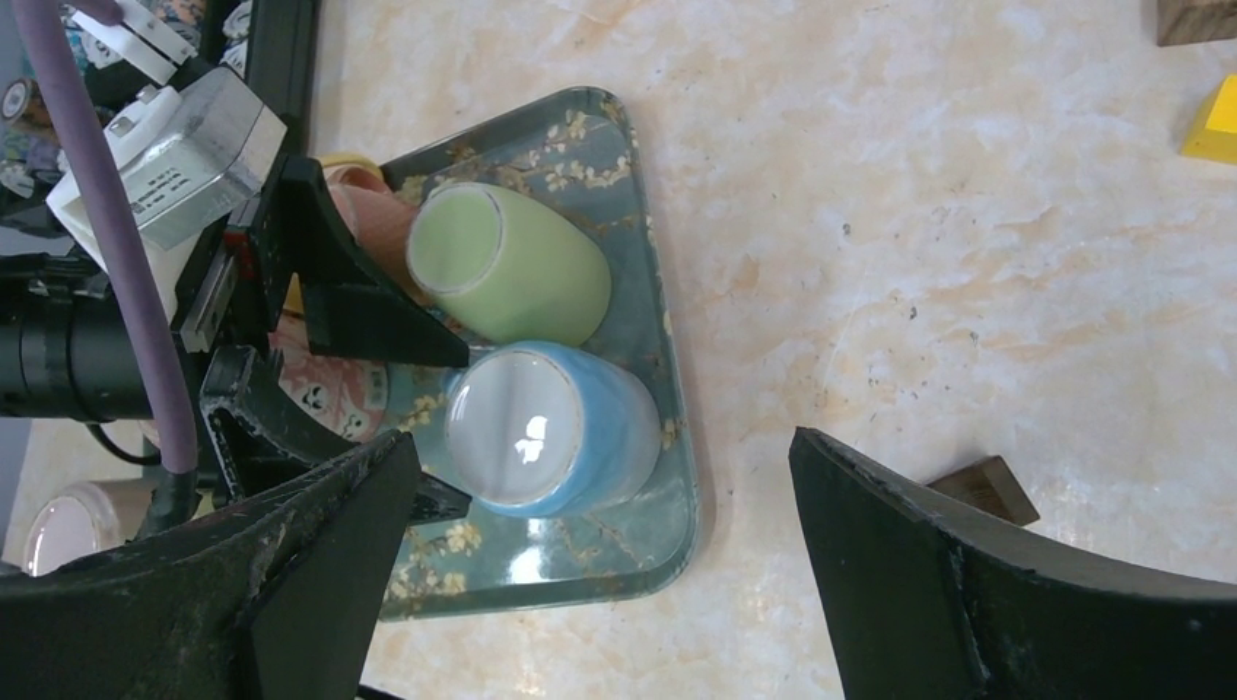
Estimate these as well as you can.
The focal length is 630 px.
> In a horizontally flipped copy of this image, which side of the small brown block at column 980, row 484 would the mug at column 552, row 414 be on, left or right?
right
> Suppose the image is cut in two down the middle and only the right piece is saved. Is the small brown block at column 980, row 484 in the saved piece?
yes
